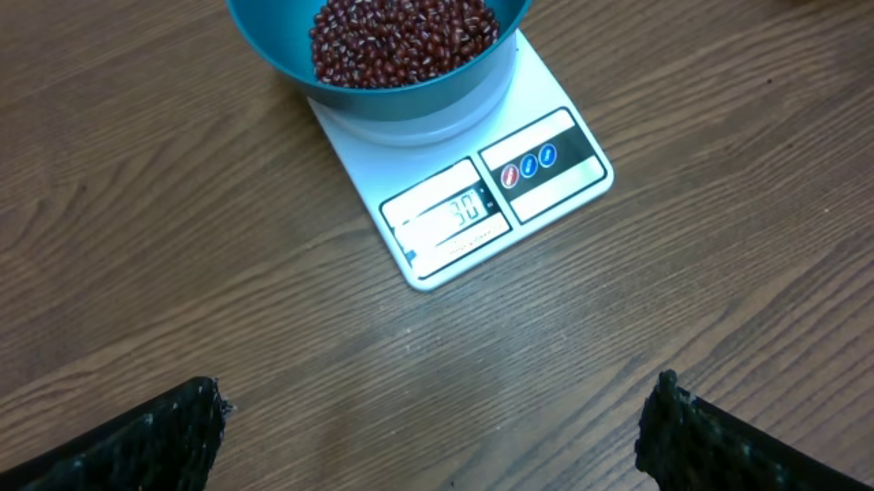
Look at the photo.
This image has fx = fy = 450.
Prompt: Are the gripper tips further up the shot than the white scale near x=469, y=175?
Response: No.

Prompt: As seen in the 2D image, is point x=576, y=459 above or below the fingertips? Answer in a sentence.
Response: Point x=576, y=459 appears below the fingertips in the 2D image.

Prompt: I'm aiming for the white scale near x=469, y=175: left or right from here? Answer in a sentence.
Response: Relative to my fingers, the white scale near x=469, y=175 is on my right.

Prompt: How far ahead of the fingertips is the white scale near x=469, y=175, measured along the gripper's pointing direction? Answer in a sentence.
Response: To be level with the white scale near x=469, y=175, the gripper must still advance 20.5 cm.

